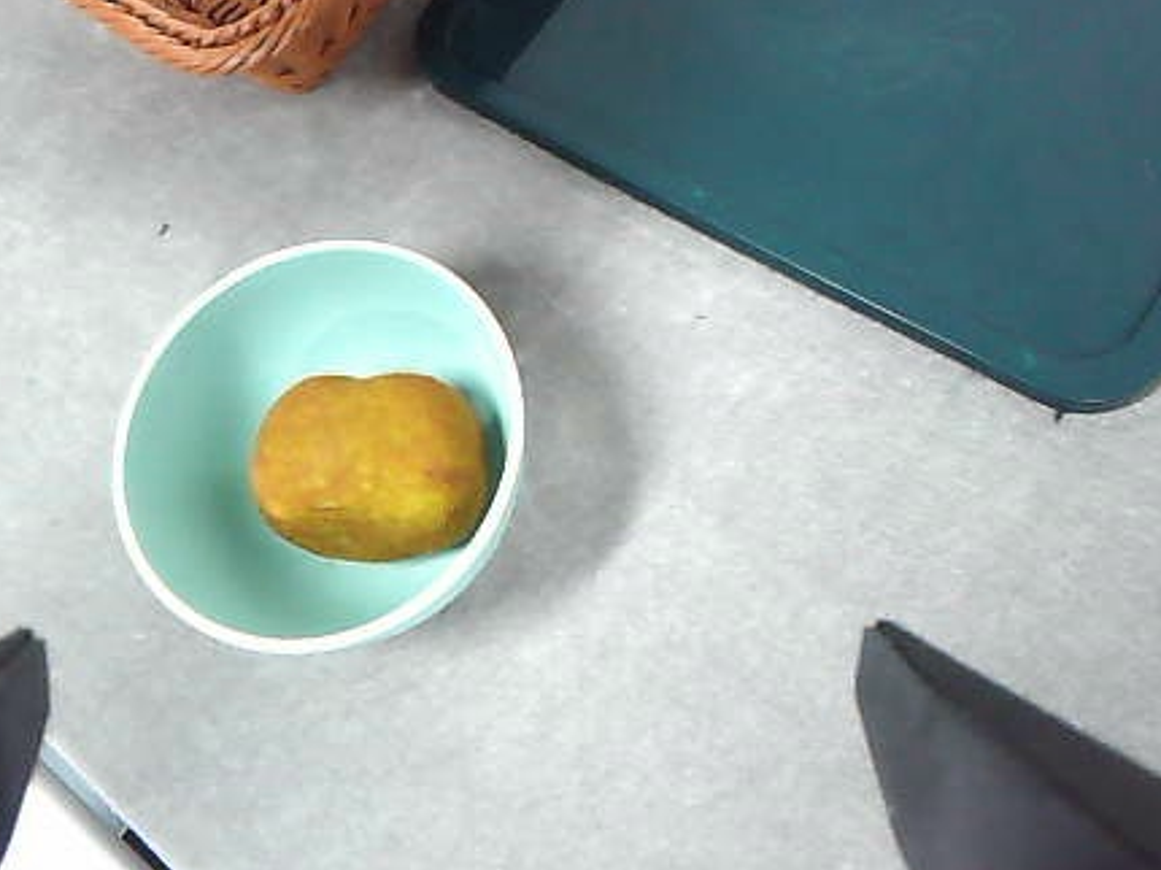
(1) Before I pick it up, is the fruit seen at [368, 468] wider than 4 inches? Return a boolean.
Solution: false
(2) For the log: distance between the bowl seen at [333, 306] and the fruit seen at [368, 468] in inches? Leave out the unit.
Solution: 2.8
